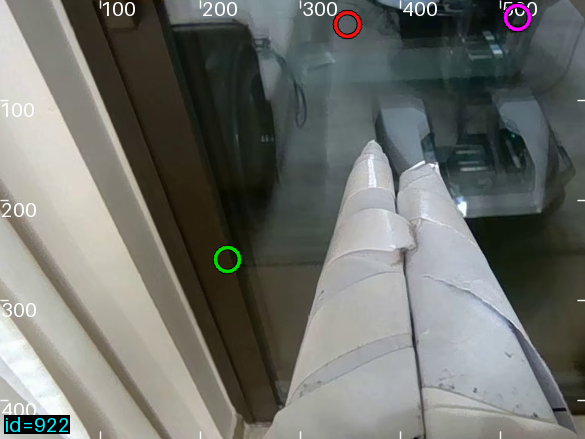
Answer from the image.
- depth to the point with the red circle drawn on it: 553 millimetres
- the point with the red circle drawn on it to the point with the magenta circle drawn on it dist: 186 millimetres
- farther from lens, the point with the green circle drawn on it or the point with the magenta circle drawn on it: the point with the green circle drawn on it
